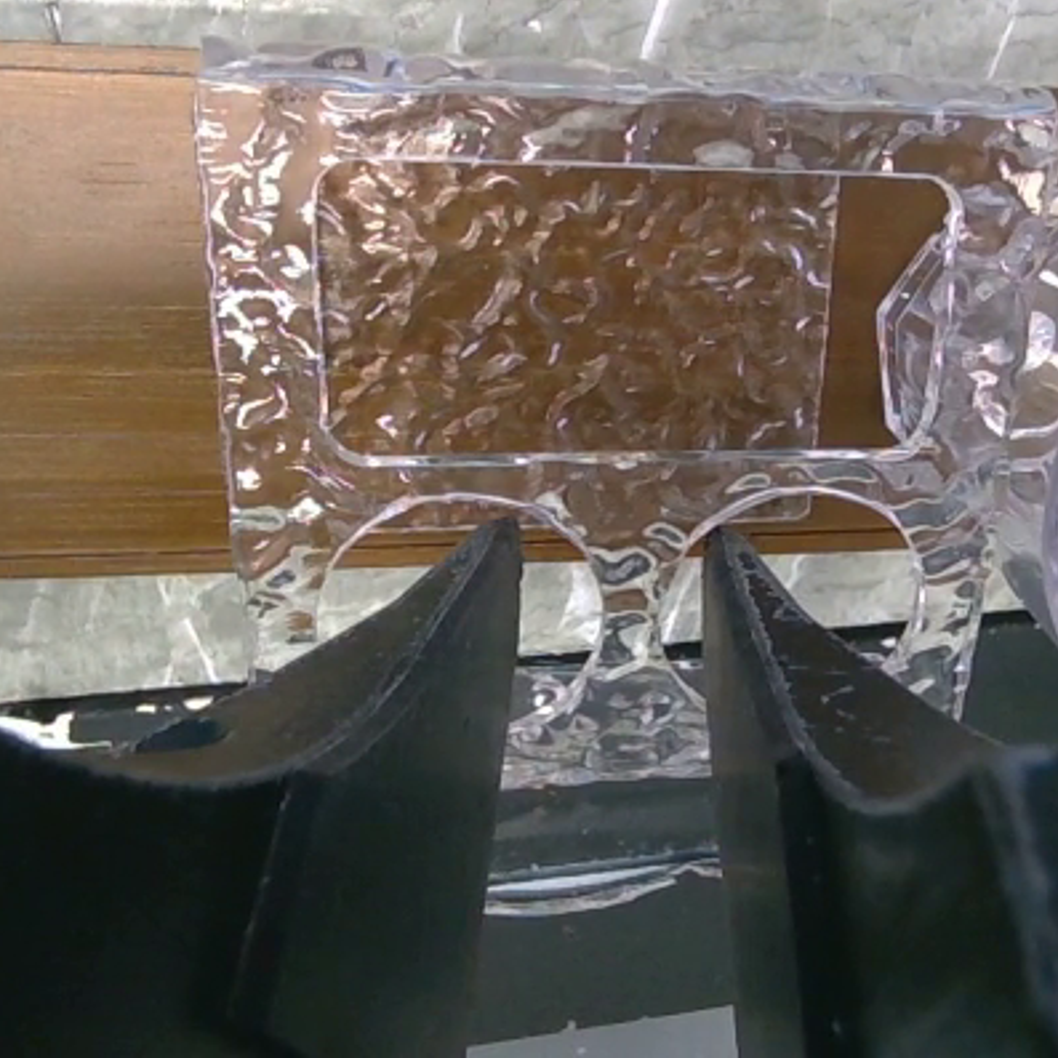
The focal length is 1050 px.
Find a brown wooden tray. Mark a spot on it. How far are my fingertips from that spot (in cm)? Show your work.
Where the fingertips would meet: at (613, 549), depth ≈ 14.9 cm
Brown wooden tray: at (9, 363), depth ≈ 19.2 cm
Ahead = object depth - fingertip depth = 19.2 - 14.9 = 4.3 cm
Right of the fingertips ≈ -11.4 cm
Down from the fingertips ≈ -2.9 cm
Distance = sqrt(ahead^2 + right^2 + down^2) = sqrt(4.3^2 + (-11.4)^2 + (-2.9)^2) = 12.5 cm
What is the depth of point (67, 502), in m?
0.203
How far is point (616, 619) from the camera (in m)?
0.157
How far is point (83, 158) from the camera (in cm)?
18.4
